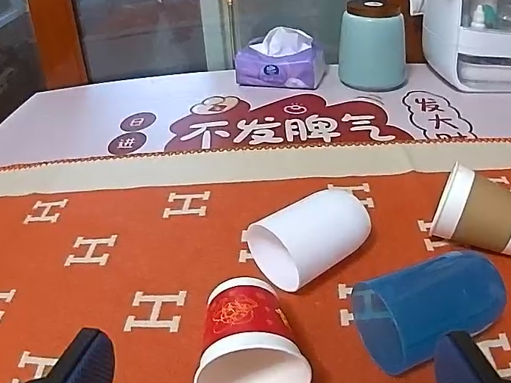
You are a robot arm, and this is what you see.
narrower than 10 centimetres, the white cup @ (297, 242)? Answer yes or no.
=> Yes
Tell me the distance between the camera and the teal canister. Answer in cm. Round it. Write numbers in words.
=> Sixty-eight centimetres
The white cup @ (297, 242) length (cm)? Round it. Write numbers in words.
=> Eleven centimetres
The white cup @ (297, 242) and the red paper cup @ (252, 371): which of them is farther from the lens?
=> The white cup
